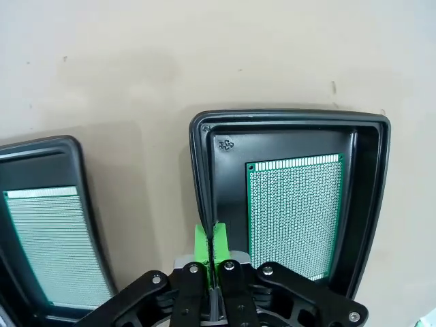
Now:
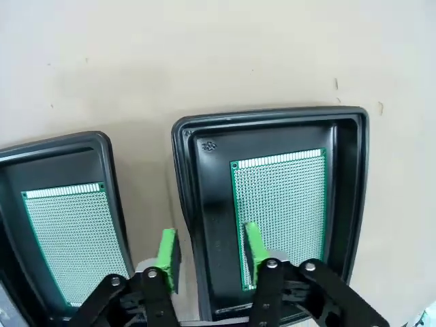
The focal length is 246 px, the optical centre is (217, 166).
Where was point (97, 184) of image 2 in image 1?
[72, 188]
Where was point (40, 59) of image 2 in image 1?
[20, 57]
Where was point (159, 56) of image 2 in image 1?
[138, 54]
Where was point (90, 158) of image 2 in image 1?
[64, 161]
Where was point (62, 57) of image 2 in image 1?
[41, 55]
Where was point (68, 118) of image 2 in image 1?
[46, 118]
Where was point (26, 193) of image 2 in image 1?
[8, 192]
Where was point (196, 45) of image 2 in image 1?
[178, 42]
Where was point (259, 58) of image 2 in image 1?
[247, 56]
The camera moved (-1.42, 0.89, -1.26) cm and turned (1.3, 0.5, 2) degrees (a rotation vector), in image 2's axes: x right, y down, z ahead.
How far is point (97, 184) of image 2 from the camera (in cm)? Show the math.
Match in image 1: (72, 188)
Lens distortion: too large to triangulate
Depth by eye: about 16.1 cm
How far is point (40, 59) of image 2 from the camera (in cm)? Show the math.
Match in image 1: (20, 57)
Lens distortion: too large to triangulate
Depth by eye: about 13.6 cm
